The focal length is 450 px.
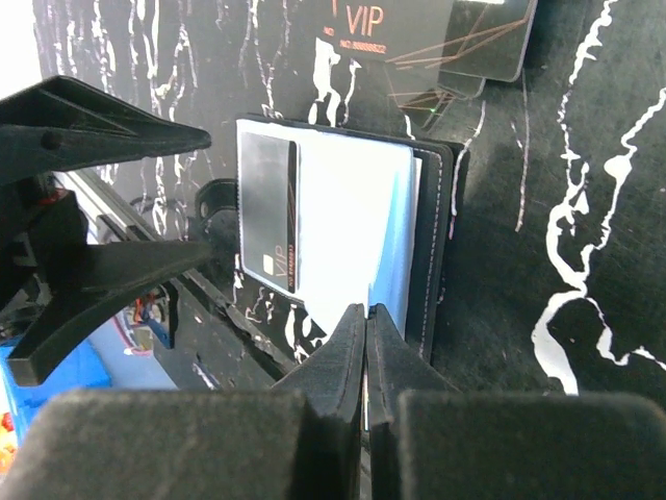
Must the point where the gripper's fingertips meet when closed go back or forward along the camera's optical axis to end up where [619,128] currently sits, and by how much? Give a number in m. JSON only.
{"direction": "back", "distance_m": 0.022}

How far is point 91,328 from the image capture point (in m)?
0.255

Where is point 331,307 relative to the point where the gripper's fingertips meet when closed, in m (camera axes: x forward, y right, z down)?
(0.080, -0.012, 0.009)

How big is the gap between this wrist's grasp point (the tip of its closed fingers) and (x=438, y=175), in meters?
0.064

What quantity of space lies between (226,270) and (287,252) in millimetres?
104

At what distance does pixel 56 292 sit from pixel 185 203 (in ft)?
0.424

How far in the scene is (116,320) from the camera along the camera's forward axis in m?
0.588

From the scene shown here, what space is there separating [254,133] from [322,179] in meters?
0.062

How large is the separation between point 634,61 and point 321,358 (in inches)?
4.69

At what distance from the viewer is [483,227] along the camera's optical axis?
0.554 feet

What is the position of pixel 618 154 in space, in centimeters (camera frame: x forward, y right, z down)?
(12.8, 8.6, -2.9)

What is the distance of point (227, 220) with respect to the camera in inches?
12.62

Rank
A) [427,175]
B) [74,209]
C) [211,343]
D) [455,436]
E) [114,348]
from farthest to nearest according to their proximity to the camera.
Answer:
[114,348] → [211,343] → [74,209] → [427,175] → [455,436]

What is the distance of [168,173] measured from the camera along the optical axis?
0.382 meters

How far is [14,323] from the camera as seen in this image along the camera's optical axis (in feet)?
0.820

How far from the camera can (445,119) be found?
17.2 centimetres

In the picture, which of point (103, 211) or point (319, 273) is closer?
point (319, 273)

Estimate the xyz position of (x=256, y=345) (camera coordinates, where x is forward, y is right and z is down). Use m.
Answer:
(0.350, -0.058, 0.073)

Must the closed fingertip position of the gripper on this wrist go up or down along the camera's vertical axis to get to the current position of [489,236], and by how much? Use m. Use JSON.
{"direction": "up", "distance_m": 0.026}

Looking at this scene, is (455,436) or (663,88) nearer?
(455,436)

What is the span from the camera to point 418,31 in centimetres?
15.5

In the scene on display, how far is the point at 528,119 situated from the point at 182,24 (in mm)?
260

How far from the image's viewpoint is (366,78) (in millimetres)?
198

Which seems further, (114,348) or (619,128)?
(114,348)

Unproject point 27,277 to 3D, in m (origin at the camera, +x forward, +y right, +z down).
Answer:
(0.252, -0.161, 0.015)

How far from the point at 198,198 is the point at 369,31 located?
0.214 m

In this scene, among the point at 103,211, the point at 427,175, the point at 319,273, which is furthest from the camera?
the point at 103,211
